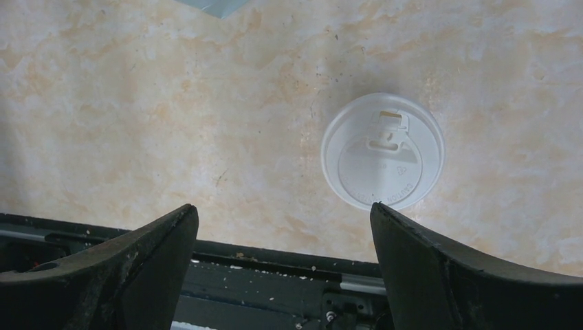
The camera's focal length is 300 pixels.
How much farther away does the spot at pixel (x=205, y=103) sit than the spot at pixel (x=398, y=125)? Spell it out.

fifteen centimetres

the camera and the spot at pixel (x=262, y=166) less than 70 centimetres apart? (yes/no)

yes

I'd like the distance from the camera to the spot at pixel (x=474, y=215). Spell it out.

thirty-two centimetres

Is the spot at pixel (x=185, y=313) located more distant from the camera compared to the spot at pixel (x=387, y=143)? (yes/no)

yes

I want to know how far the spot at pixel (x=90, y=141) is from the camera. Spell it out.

forty-one centimetres

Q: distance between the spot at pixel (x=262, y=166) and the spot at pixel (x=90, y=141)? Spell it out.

twenty-five centimetres

